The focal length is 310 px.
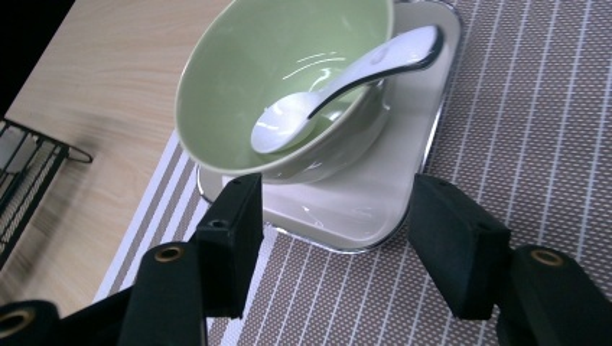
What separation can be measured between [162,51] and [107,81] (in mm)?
103

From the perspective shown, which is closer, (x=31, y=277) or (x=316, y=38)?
(x=316, y=38)

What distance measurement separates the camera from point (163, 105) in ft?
1.03

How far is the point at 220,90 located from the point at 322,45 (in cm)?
6.9

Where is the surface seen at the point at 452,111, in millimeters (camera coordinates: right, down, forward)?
(80, -33, 170)

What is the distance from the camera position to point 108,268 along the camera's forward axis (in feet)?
0.86

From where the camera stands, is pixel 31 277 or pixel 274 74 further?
pixel 31 277

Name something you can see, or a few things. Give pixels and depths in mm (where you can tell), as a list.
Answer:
- spoon [339, 82]
- tray [425, 144]: 167 mm
- bowl [289, 71]: 206 mm

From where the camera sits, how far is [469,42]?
180 mm

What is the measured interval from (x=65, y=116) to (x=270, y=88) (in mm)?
377

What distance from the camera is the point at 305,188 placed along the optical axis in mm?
193

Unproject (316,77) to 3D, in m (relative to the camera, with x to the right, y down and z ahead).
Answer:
(0.007, -0.062, 0.202)

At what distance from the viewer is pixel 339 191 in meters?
0.18

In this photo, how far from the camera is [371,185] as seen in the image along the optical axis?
173 mm

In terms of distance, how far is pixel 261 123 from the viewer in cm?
19.6

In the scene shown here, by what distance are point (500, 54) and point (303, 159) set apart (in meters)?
0.13

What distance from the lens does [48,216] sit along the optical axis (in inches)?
13.60

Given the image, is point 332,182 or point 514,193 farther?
point 332,182
